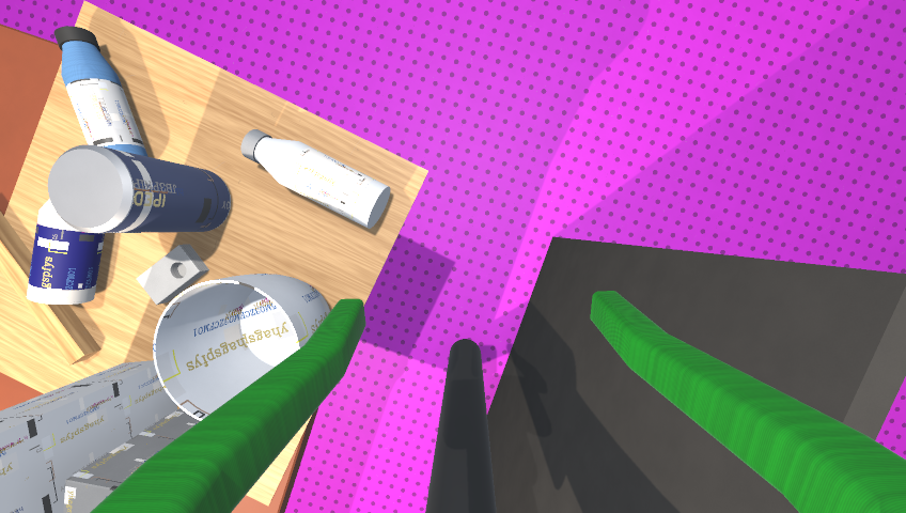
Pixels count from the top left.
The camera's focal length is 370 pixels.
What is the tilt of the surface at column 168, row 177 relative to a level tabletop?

approx. 90°

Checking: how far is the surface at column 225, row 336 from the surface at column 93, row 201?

approx. 16.5 cm

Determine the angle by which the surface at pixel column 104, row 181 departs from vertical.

approx. 90°

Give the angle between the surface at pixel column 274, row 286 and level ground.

approx. 89°

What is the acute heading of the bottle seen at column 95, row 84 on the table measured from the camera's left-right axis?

approx. 72°

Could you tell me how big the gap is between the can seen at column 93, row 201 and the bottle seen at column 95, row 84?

approx. 2.6 cm

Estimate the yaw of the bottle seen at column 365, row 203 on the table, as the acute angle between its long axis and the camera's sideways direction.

approx. 27°

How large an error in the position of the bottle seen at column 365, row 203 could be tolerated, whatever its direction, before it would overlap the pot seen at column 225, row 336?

approx. 7.7 cm

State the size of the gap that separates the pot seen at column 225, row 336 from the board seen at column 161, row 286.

approx. 4.8 cm

